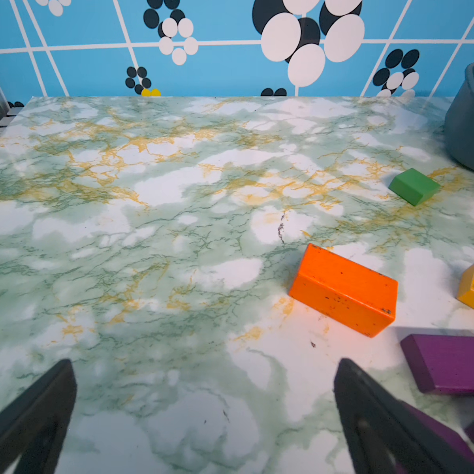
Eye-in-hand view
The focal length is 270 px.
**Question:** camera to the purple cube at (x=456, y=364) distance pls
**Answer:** Around 0.156 metres.

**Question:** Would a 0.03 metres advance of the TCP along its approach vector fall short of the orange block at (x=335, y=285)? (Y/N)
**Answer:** Y.

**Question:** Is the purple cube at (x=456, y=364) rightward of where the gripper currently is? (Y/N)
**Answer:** Y.

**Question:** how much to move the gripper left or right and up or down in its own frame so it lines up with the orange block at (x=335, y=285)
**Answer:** It's 0.087 metres right and 0.023 metres down.

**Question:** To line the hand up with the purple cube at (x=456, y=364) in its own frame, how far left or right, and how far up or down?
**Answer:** Move 0.151 metres right and 0.053 metres down.

